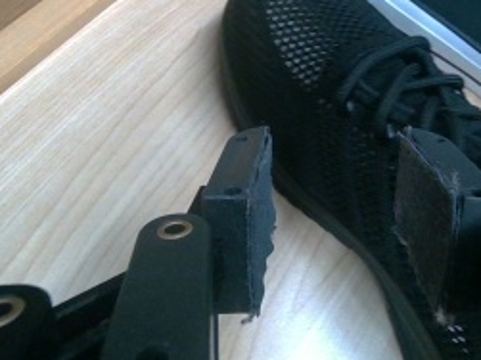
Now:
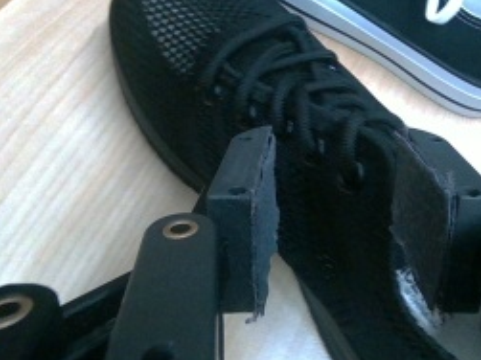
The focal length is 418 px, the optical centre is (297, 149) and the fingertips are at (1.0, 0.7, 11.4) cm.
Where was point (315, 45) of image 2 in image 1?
[437, 68]
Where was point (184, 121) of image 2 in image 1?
[303, 133]
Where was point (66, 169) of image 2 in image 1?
[165, 166]
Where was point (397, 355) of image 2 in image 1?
out of view
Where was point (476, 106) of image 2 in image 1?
out of view
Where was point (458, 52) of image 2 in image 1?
out of view
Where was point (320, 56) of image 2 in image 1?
[448, 81]
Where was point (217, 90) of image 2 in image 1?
[349, 106]
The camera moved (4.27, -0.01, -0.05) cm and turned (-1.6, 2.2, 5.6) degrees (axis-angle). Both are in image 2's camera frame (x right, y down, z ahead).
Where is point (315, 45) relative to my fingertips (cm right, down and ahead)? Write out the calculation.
Match in image 1: (437, 68)
Lens distortion: small
Without the rotation = (437, 68) rotated by (1.6, -2.2, -5.6) degrees = (411, 44)
Shift in x = 411 - 315 = 96 px
Pixels from centre = 411 - 297 = 114 px
Depth = (focal length * move right - pixels from centre * move ahead) / shift = (418 * 4.27 - 114 * (-0.05)) / 96 = (1784.86 - (-5.7)) / 96 = 1790.56 / 96 = 18.7 cm
Right of the camera = (x - centre x) * depth / focal length = (315 - 297) * 18.7 / 418 = 0.8 cm
Down from the camera = (y - centre y) * depth / focal length = (45 - 149) * 18.7 / 418 = -4.7 cm
Offset = (right, down, depth) - fingertips = (0.8, -4.7, 18.7) - (1.0, 0.7, 11.4) = (-0.2, -5.4, 7.3) cm
Would closing now pinch that exact spot? no
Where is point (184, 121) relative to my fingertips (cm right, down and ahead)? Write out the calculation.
Match in image 1: (303, 133)
Lens distortion: small
Without the rotation = (303, 133) rotated by (1.6, -2.2, -5.6) degrees = (285, 122)
Shift in x = 285 - 184 = 101 px
Pixels from centre = 285 - 297 = -12 px
Depth = (focal length * move right - pixels from centre * move ahead) / shift = (418 * 4.27 - (-12) * (-0.05)) / 101 = (1784.86 - 0.6) / 101 = 1784.26 / 101 = 17.7 cm
Right of the camera = (x - centre x) * depth / focal length = (184 - 297) * 17.7 / 418 = -4.8 cm
Down from the camera = (y - centre y) * depth / focal length = (121 - 149) * 17.7 / 418 = -1.2 cm
Offset = (right, down, depth) - fingertips = (-4.8, -1.2, 17.7) - (1.0, 0.7, 11.4) = (-5.8, -1.9, 6.3) cm
Would closing now pinch that exact spot? no
